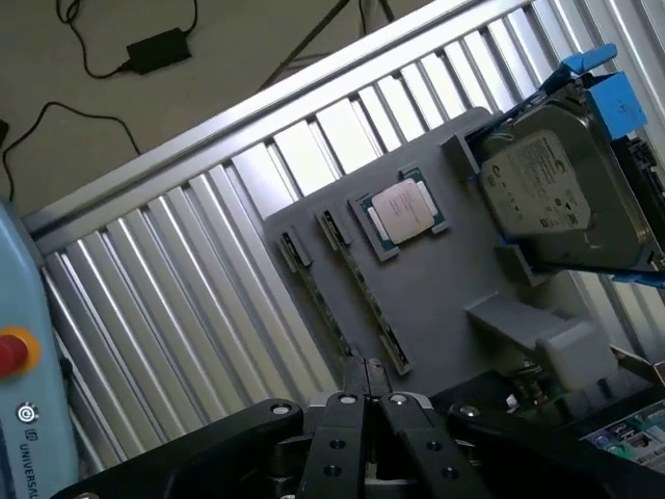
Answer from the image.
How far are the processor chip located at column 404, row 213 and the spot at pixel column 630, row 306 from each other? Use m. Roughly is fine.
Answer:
Around 0.21 m.
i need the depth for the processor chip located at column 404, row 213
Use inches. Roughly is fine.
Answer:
Around 13 in.
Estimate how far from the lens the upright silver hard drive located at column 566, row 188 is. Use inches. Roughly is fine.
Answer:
Around 9 in.
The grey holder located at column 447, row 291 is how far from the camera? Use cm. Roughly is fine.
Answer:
Around 34 cm.
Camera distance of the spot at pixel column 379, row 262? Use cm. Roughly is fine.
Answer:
Around 34 cm.
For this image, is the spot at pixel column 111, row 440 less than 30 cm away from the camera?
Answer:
No.
